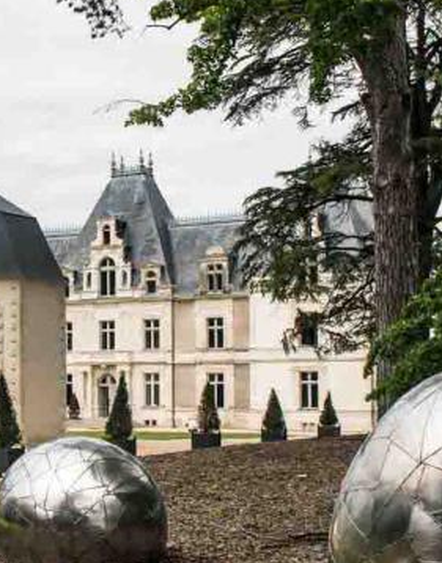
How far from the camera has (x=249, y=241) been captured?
21.2 metres

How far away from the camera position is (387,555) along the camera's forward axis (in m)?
5.70

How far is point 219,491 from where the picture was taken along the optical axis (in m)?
16.1

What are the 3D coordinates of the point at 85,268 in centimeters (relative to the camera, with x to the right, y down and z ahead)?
(-745, -73, 6085)

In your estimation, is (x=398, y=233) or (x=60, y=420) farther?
(x=60, y=420)

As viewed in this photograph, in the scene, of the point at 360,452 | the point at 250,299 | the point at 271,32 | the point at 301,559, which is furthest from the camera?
the point at 250,299

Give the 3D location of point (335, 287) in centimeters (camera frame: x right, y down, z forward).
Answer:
(242, 12, 2371)

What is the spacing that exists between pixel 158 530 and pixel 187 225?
5007 cm

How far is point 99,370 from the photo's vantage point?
196ft

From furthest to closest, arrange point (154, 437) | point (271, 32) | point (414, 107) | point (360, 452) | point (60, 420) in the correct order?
point (154, 437) → point (60, 420) → point (414, 107) → point (271, 32) → point (360, 452)

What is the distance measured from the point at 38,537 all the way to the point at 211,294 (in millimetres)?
47529

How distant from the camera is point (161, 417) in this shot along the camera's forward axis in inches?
2269

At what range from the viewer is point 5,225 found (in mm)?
34366

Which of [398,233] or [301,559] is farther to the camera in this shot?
[398,233]

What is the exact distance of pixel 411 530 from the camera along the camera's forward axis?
18.6ft

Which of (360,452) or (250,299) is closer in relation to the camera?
(360,452)

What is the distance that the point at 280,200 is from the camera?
21182mm

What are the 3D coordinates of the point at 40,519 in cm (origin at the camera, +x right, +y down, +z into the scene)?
(-156, 205, 943)

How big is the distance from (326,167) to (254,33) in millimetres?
6712

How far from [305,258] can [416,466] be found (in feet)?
48.9

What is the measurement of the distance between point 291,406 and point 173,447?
19.5 metres

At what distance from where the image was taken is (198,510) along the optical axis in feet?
46.6

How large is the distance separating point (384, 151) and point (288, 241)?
5603mm
